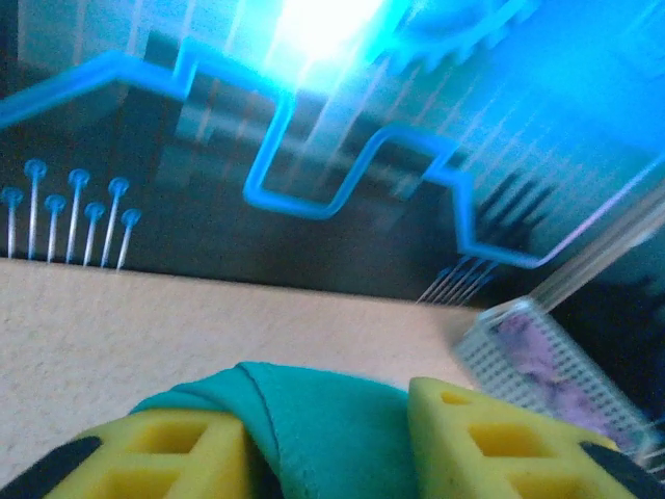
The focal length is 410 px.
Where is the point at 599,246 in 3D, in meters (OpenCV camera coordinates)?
(0.498, -0.004, 0.748)

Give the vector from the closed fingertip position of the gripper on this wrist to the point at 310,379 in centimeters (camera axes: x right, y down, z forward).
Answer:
(-0.6, -0.5, -0.4)

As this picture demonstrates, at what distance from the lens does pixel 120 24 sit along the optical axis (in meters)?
0.33

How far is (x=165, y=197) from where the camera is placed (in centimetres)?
45.3

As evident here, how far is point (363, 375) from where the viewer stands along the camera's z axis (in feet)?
1.87

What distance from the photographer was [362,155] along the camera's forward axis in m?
0.48

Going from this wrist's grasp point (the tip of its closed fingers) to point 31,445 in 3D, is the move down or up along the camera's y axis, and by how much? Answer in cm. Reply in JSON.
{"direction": "down", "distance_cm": 13.3}

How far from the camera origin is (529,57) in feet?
1.47

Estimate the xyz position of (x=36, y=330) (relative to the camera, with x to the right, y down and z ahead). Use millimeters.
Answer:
(-301, 83, 407)

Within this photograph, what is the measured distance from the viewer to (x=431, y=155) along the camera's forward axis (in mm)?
513

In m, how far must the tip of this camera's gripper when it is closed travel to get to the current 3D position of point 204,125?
0.38

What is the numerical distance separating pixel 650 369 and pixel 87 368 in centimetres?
82.9

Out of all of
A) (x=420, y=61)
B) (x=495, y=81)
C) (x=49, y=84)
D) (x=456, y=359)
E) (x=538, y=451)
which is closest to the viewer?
(x=538, y=451)

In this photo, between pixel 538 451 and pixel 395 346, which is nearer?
pixel 538 451

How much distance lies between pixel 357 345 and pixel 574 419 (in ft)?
1.25

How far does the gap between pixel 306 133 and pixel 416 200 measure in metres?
0.20

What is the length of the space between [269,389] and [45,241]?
0.48 m

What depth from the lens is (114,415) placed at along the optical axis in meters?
0.39

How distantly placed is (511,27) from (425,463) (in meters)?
0.47

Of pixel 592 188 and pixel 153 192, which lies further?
pixel 592 188

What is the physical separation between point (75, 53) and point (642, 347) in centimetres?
88.9

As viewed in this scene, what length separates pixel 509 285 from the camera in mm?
798

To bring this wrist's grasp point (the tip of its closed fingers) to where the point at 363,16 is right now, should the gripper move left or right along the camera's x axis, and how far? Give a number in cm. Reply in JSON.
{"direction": "right", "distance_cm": 2.7}

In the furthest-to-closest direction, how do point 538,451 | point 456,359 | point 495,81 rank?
point 456,359, point 495,81, point 538,451

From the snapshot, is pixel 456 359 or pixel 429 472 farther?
pixel 456 359

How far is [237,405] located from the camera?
0.07 m

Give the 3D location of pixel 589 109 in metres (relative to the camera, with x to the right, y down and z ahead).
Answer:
(0.337, -0.182, 0.524)
